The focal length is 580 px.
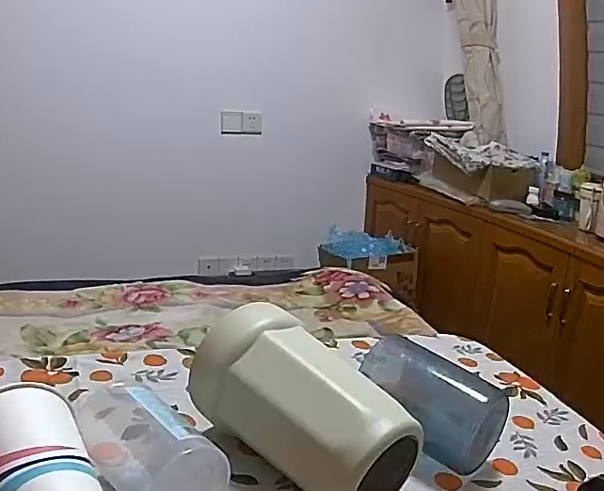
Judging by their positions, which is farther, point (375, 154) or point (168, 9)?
point (375, 154)

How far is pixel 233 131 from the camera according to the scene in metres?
2.32

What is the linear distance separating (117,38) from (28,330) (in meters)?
1.35

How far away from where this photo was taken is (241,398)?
1.075 feet

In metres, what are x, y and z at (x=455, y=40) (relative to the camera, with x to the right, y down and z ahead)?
(0.766, -0.981, 2.571)

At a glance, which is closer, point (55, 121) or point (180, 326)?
point (180, 326)

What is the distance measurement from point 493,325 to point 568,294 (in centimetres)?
33.9

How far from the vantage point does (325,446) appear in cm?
28.7

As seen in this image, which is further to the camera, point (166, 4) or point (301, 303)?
point (166, 4)

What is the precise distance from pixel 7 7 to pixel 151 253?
1.15 metres

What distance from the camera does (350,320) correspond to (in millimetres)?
1395

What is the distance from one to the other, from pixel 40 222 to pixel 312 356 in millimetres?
2003

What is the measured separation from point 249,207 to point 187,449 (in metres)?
2.17

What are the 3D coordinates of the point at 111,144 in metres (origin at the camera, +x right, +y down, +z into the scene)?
(-0.705, -0.407, 2.124)

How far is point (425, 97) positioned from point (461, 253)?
964 millimetres

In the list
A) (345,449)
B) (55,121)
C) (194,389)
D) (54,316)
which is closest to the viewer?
(345,449)

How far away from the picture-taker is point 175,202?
2.28 metres

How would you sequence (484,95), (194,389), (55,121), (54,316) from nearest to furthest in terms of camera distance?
(194,389) < (54,316) < (55,121) < (484,95)

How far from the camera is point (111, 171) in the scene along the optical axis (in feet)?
7.04

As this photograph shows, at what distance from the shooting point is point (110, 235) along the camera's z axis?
219.5 cm

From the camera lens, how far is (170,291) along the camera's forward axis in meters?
1.48

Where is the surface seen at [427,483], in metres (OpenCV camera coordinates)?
(0.088, 0.148, 0.351)

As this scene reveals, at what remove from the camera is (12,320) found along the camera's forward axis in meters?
1.17
